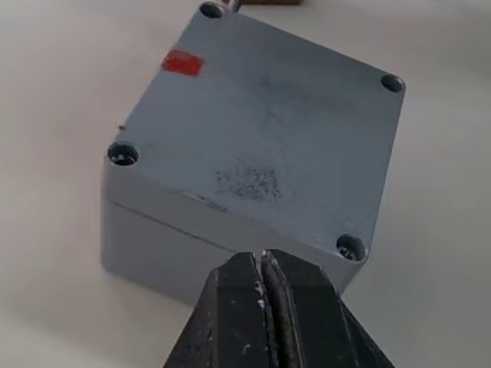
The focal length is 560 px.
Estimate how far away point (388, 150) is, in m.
0.15
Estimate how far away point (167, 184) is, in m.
0.13
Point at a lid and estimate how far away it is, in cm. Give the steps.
Position in the image: (262, 132)
Edge pixels: (152, 84), (383, 176)
Span in the image = √((383 − 152)² + (176 − 84)²) = 249 px
Actual span ≈ 6.5 cm
Distance = focal length × actual span ÷ span in the image = 560 × 6.5 ÷ 249 = 14.6 cm
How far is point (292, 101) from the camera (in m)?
0.15
